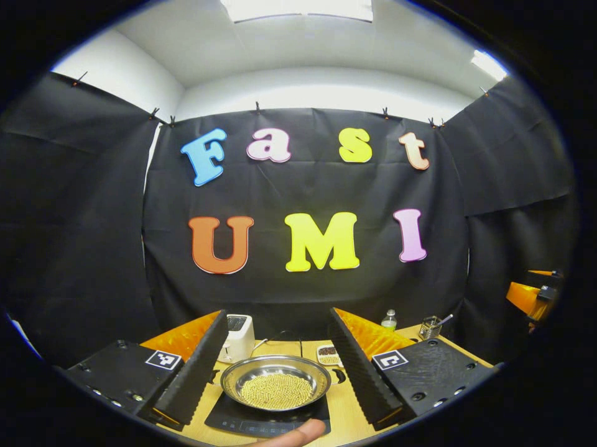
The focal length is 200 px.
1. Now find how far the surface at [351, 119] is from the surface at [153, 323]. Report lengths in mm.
~1645mm.
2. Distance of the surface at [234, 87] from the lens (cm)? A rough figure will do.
~136cm.
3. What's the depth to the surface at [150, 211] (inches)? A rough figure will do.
~32in.
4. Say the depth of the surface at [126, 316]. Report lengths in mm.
~527mm.
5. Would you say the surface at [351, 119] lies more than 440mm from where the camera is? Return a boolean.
True
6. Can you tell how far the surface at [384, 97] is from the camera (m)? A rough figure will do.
~1.35m.
